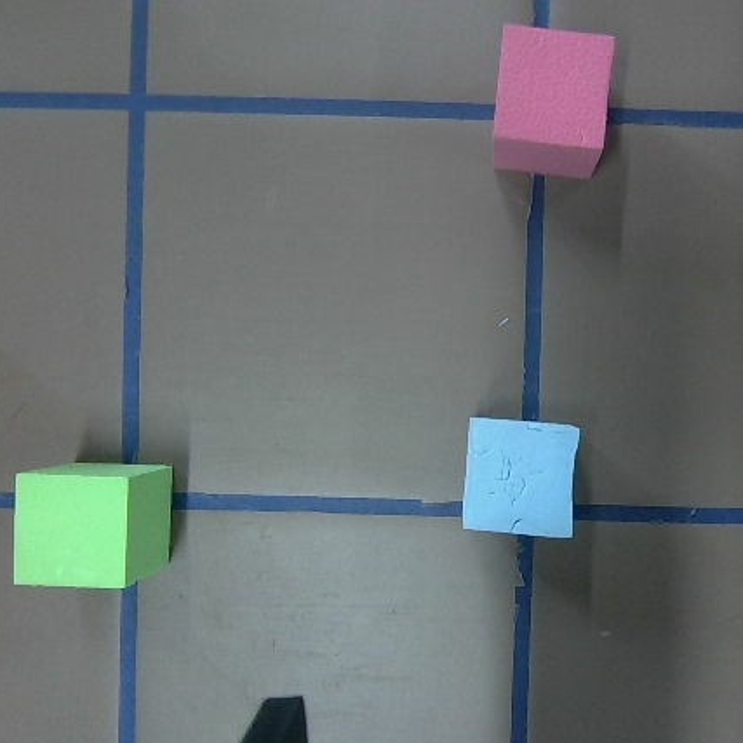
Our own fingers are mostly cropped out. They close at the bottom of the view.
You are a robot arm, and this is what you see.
Q: Euclidean distance, fingertips → the blue block @ (521,460)?
A: That's about 27 cm.
